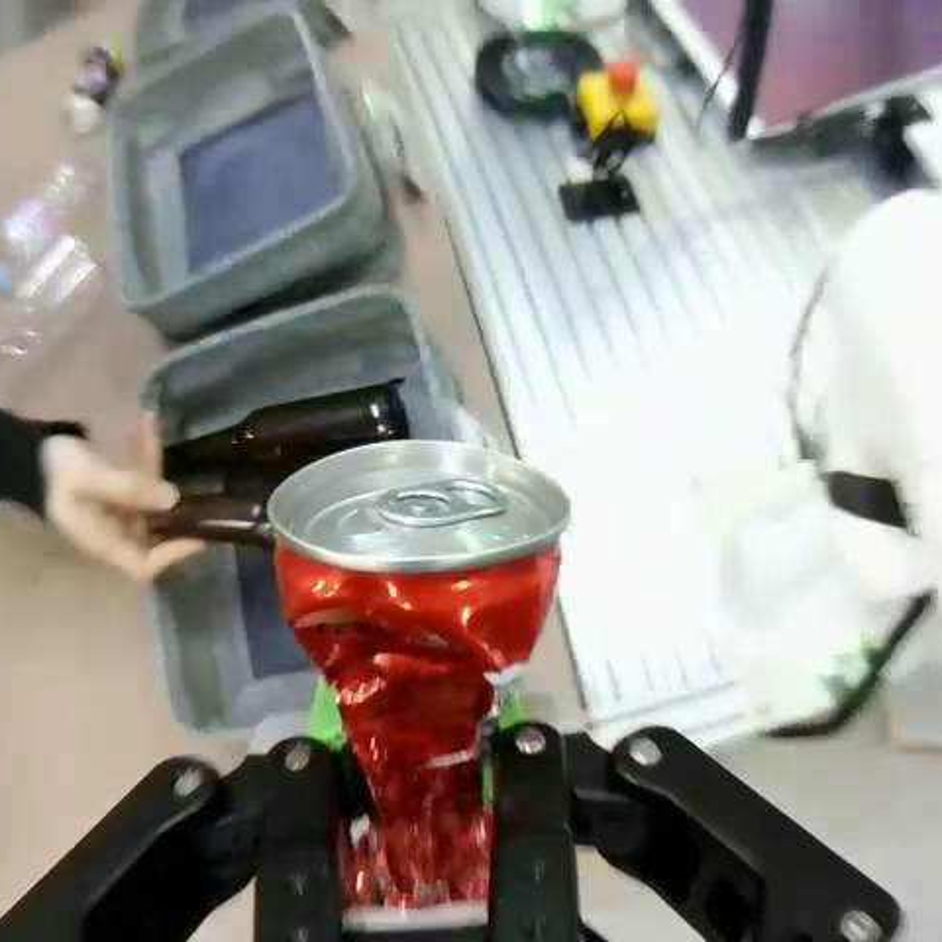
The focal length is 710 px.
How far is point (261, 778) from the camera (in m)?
0.110
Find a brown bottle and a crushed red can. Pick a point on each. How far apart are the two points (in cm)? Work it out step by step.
Brown bottle: pixel (291, 432), depth ≈ 51.0 cm
Crushed red can: pixel (417, 548), depth ≈ 11.5 cm
Gap across the image ≈ 8.8 cm
Depth gap = 51.0 - 11.5 = 39.5 cm
Straight-line distance = √(gap across the image² + depth gap²) = √(8.8² + 39.5²) = 40.5 cm
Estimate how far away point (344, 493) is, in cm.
13.2
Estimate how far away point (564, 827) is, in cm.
9.0
